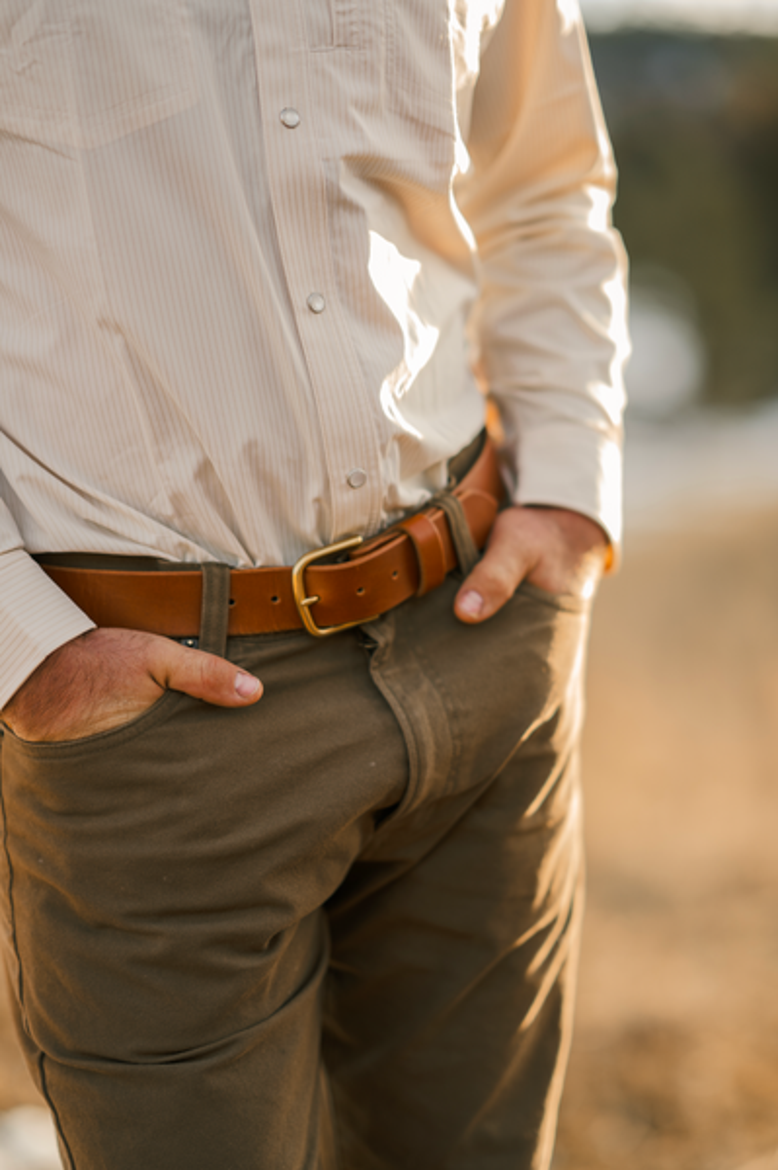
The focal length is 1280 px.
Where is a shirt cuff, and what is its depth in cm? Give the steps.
Pixel: (570, 474)
Edges: (505, 435), (621, 513)
Size in the image = sqrt((621 - 505)**2 + (513 - 435)**2) = 140 px
True size ~ 8.7 cm
Depth = focal length * true size / size in the image = 1280 * 8.7 / 140 = 79.5 cm
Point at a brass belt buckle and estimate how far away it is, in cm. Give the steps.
Pixel: (311, 601)
Edges: (316, 636), (322, 548)
Size in the image = sqrt((322 - 316)**2 + (636 - 548)**2) = 88 px
True size ~ 4.4 cm
Depth = focal length * true size / size in the image = 1280 * 4.4 / 88 = 64.0 cm
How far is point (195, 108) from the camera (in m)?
0.589
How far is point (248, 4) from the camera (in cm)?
59.6
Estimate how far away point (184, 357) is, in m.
0.616
